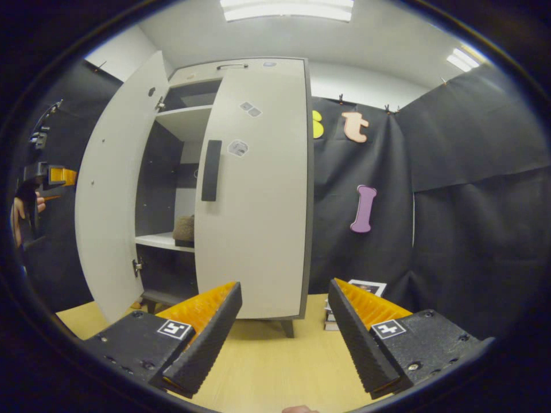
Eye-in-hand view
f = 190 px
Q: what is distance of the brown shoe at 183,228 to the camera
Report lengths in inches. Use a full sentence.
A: Measured from the camera, the brown shoe at 183,228 is 15.5 inches away.
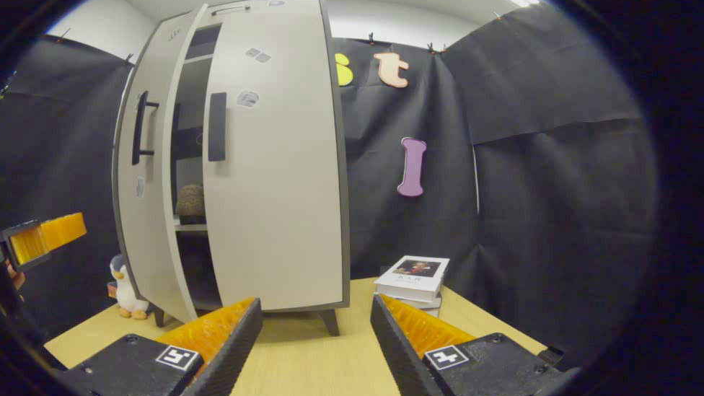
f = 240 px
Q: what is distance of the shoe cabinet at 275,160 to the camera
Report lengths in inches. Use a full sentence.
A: Measured from the camera, the shoe cabinet at 275,160 is 15.2 inches away.
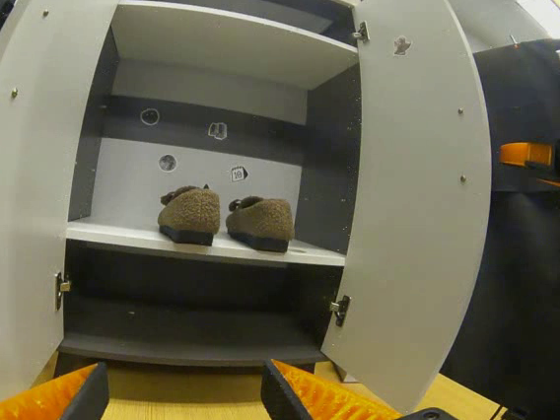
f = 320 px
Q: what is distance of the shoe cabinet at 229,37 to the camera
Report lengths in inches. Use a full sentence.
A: Measured from the camera, the shoe cabinet at 229,37 is 20.8 inches away.
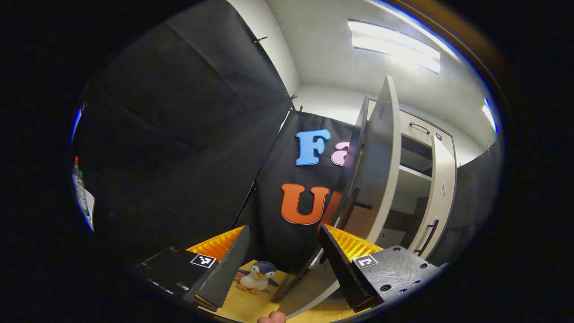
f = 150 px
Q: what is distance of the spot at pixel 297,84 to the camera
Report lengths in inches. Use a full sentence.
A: Measured from the camera, the spot at pixel 297,84 is 89.3 inches away.
